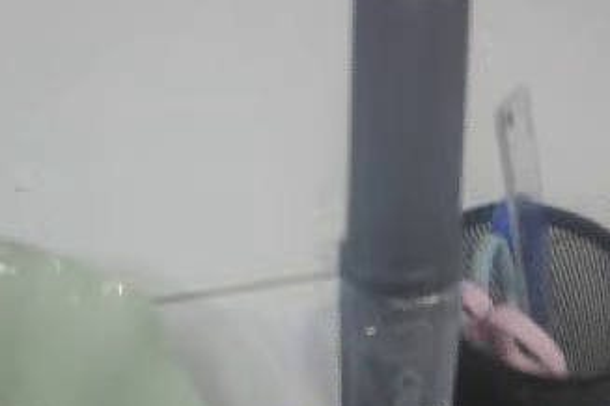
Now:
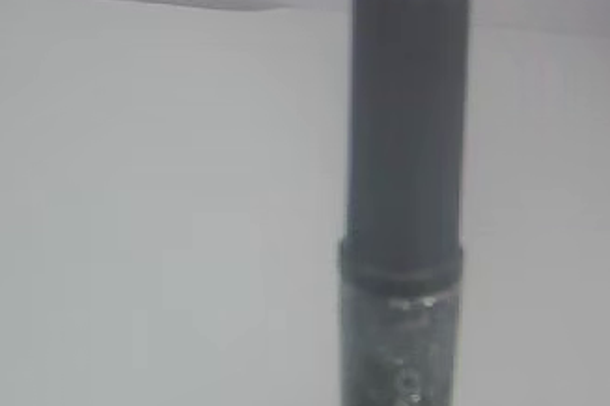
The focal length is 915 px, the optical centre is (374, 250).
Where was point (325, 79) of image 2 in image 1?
out of view
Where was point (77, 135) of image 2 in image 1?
out of view
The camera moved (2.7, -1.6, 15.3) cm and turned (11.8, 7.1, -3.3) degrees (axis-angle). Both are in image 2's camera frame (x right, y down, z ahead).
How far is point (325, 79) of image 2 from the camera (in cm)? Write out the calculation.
In image 1: out of view, so can't triangulate
Estimated depth ≈ 68.1 cm
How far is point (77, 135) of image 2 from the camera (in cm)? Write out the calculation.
In image 1: out of view, so can't triangulate
Estimated depth ≈ 53.1 cm
